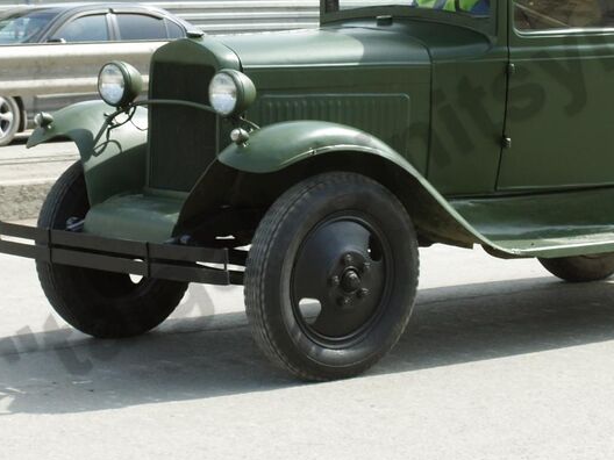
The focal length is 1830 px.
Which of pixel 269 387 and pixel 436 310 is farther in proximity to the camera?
pixel 436 310

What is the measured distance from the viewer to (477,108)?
25.4 ft

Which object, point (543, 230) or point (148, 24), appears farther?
point (148, 24)

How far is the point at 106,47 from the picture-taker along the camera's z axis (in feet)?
51.4

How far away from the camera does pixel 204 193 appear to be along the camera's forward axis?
721cm

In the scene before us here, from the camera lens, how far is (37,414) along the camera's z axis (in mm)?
6732

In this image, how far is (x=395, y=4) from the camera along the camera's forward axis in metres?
8.07

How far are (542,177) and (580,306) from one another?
45.1 inches

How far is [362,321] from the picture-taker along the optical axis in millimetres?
7278

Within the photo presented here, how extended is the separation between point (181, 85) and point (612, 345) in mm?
2198

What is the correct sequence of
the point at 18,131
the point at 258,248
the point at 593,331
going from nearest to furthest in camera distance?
the point at 258,248 → the point at 593,331 → the point at 18,131

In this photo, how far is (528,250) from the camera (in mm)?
7686

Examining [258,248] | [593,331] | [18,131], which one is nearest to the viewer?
[258,248]

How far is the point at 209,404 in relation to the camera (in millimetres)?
6894

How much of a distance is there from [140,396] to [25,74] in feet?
32.0

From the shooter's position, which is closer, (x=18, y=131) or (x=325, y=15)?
(x=325, y=15)

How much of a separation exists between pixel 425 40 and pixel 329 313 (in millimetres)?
1356

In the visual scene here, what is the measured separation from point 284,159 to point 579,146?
1755mm

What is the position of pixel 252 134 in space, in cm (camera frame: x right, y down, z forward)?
(-21, -37, 709)

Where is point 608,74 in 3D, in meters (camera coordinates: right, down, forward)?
(1.34, -0.69, 8.07)

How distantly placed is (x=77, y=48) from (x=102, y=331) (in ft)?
23.0

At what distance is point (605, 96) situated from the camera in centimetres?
806

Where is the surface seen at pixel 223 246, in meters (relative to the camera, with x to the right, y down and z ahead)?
(-0.34, 0.07, 7.44)
